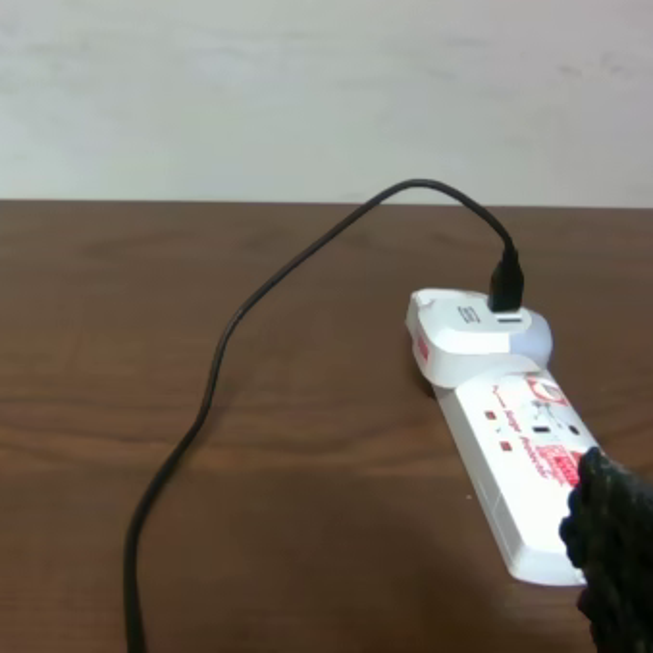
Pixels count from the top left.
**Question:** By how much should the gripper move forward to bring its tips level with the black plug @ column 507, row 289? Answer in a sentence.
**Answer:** Ignoring sideways offset, the black plug @ column 507, row 289 is ahead of the fingertips along the tool axis by 24.4 cm.

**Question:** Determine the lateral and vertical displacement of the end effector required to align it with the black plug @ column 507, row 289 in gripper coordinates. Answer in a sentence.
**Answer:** To line the gripper up with the black plug @ column 507, row 289 in its own frame, it should move 14.7 cm right and 6.4 cm down.

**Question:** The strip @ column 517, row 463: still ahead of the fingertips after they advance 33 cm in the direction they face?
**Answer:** no

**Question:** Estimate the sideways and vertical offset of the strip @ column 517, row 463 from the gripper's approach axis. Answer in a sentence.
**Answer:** The alignment correction needed for the strip @ column 517, row 463 in the gripper's frame is 13.2 cm right and 12.1 cm down.

